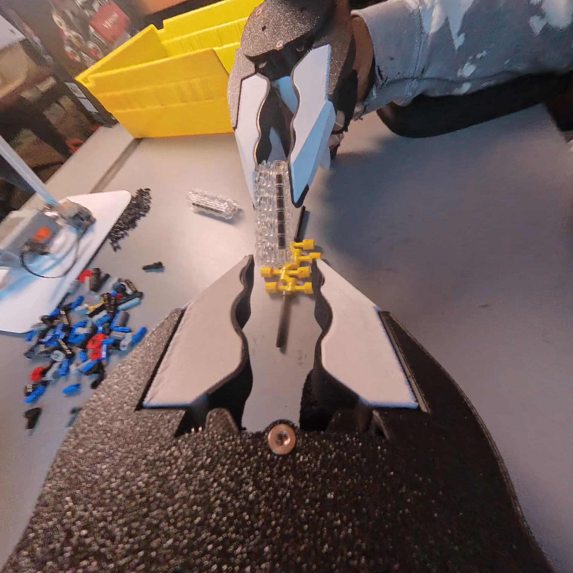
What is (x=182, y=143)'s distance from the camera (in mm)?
409

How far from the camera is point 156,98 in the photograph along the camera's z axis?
0.365 metres

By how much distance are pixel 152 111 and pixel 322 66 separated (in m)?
0.367

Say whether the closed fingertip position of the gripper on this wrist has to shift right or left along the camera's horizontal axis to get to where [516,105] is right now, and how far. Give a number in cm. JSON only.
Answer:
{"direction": "right", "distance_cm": 23.8}

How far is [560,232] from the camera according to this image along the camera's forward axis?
0.589ft

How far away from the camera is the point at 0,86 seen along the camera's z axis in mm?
249

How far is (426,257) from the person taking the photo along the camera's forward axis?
19.6 cm

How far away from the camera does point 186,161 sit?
376 mm

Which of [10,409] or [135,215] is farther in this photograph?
[135,215]

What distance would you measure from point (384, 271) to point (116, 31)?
2.291 feet

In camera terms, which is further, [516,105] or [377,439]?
[516,105]

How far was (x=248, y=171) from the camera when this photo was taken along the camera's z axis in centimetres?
17.0

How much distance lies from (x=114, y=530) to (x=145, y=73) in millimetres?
475

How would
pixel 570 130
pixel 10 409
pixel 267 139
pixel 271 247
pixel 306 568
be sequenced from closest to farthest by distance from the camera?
1. pixel 306 568
2. pixel 271 247
3. pixel 267 139
4. pixel 10 409
5. pixel 570 130

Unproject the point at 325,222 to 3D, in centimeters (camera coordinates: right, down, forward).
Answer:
(3.9, -6.5, 24.2)

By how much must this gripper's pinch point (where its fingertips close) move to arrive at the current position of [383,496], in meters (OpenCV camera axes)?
(0.018, 0.053, -0.109)

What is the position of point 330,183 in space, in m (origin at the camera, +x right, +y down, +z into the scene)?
(0.049, -0.115, 0.269)

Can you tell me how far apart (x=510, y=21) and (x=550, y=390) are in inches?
11.38

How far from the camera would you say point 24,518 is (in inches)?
6.58

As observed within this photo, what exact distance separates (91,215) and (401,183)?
15.86 inches

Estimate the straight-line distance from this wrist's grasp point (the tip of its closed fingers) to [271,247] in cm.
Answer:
1.5

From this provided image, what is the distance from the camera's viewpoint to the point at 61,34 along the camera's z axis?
422mm

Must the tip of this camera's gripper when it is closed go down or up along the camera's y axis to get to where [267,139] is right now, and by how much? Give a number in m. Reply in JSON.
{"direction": "up", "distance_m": 0.095}

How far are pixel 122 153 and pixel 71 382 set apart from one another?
0.422 metres

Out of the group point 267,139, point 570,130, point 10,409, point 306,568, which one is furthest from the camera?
point 570,130

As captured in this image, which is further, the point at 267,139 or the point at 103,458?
the point at 267,139

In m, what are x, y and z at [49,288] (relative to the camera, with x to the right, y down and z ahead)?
(-0.282, 0.003, 0.286)
